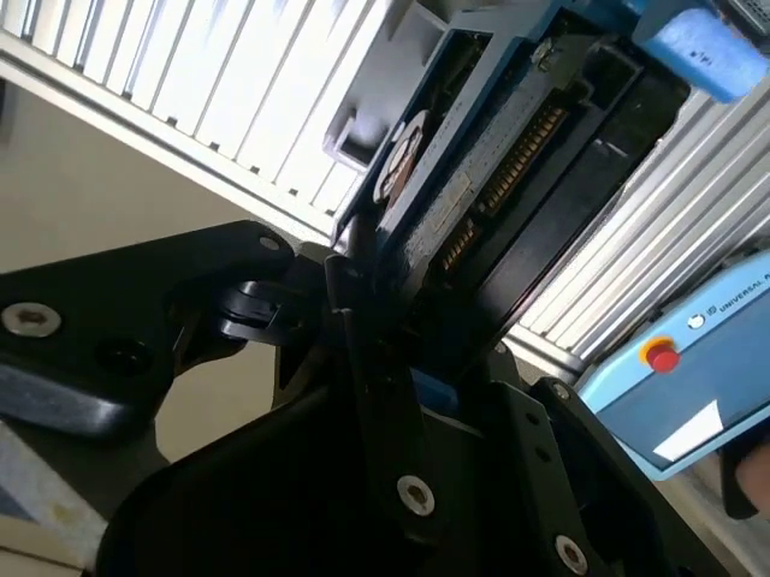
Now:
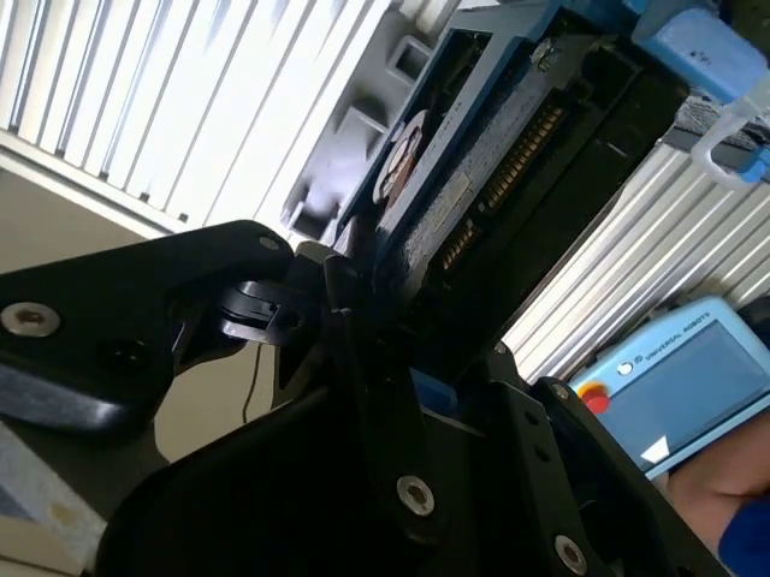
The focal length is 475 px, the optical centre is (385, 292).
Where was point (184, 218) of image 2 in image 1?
[215, 147]
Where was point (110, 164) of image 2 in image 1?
[133, 83]
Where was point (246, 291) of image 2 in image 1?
moved
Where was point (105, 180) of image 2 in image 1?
[129, 100]
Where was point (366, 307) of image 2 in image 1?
on the gripper
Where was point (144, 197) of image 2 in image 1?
[172, 121]
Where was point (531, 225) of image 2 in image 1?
moved
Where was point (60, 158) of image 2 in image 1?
[79, 72]
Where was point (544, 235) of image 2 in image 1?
moved
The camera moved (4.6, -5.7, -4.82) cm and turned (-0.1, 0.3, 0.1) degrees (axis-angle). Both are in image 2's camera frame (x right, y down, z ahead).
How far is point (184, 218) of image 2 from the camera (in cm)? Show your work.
Same point in image 1: (215, 147)
Lens distortion: small
With the camera's turn undone = (215, 147) rotated by (0.1, -0.3, -0.1) degrees = (212, 146)
Shift in y = 146 - 218 = -72 px
Pixels from centre = 146 - 292 = -146 px
Depth = (focal length × move down - pixels from centre × move ahead) / shift = (475 × (-5.7) - (-146) × (-4.82)) / (-72) = (-2707.5 - 703.72) / (-72) = -3411.22 / (-72) = 47.4 cm
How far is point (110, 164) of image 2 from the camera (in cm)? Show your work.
Same point in image 1: (133, 83)
Lens distortion: small
With the camera's turn undone = (133, 83) rotated by (0.1, -0.3, -0.1) degrees = (129, 82)
Shift in y = 82 - 164 = -82 px
Pixels from centre = 82 - 292 = -210 px
Depth = (focal length × move down - pixels from centre × move ahead) / shift = (475 × (-5.7) - (-210) × (-4.82)) / (-82) = (-2707.5 - 1012.2) / (-82) = -3719.7 / (-82) = 45.4 cm
